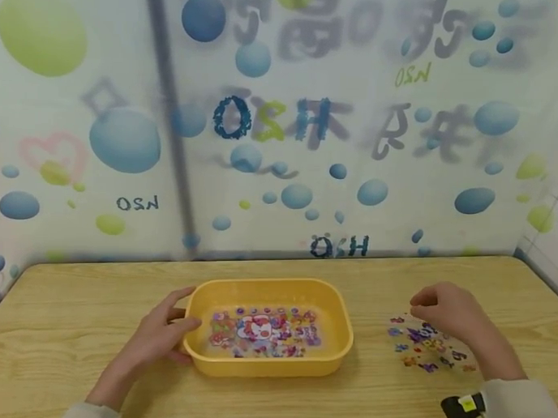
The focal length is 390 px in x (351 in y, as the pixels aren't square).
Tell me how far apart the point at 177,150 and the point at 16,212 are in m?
0.329

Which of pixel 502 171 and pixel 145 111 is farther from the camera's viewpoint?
pixel 502 171

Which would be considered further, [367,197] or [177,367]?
[367,197]

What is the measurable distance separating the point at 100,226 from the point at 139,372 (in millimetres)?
346

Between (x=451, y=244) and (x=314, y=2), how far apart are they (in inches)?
22.19

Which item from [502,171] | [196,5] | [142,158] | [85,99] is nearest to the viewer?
[196,5]

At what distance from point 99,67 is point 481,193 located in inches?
27.45

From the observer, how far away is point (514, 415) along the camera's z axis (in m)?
0.443

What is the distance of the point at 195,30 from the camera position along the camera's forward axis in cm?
52.6

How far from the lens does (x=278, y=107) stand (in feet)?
2.083

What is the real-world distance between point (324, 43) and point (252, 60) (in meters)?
0.113

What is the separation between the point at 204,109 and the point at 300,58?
0.578ft

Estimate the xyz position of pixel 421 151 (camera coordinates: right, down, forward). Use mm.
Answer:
(250, -115, 707)

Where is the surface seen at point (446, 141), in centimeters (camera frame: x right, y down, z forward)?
(28.8, -13.1, 69.2)

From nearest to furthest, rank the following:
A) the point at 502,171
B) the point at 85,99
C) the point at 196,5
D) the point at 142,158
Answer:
the point at 196,5, the point at 85,99, the point at 142,158, the point at 502,171

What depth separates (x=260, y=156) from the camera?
2.242ft

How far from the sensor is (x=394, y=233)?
79.1 centimetres

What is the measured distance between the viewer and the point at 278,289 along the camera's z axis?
0.695 m

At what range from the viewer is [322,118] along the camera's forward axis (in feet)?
2.122

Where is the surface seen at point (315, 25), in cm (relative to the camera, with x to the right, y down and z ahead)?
(5.4, -30.3, 55.9)

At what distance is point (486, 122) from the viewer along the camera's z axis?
2.194ft

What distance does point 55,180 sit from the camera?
25.45 inches

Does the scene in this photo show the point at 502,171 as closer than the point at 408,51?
No
